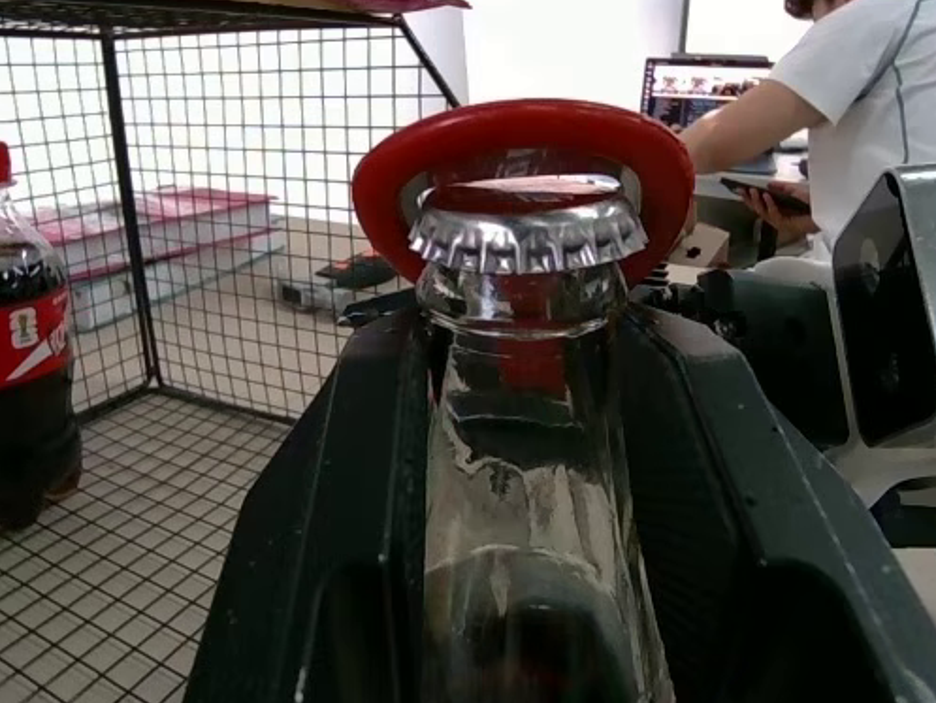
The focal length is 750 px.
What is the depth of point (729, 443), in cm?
6.4
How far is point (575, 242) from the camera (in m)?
0.08
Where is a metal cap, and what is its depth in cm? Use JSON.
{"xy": [537, 225], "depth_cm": 8.0}
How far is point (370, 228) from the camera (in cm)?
9.6
